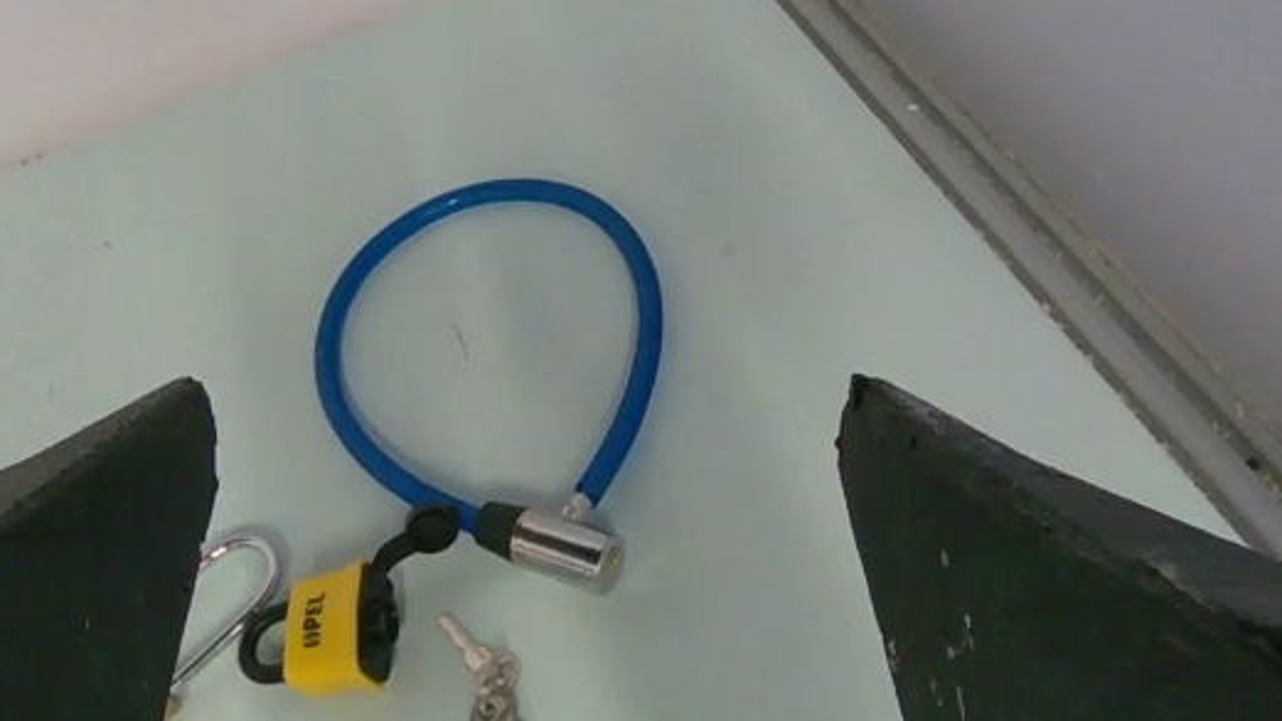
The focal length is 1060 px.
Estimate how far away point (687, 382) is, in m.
0.478
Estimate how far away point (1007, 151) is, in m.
0.516
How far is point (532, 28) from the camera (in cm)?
68.6
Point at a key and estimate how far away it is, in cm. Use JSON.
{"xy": [495, 668], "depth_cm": 41.2}
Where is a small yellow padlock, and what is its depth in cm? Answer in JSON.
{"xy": [335, 618], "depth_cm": 41.3}
